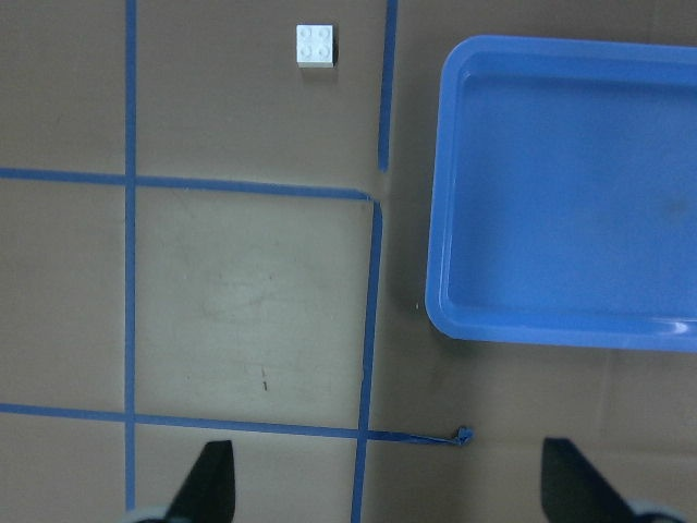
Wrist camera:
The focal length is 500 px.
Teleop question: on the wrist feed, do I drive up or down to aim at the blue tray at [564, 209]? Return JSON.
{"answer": "up"}
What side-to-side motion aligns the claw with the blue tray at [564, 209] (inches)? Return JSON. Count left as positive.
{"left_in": -7.5}
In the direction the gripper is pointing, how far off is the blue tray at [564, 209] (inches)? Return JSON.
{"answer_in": 13.2}
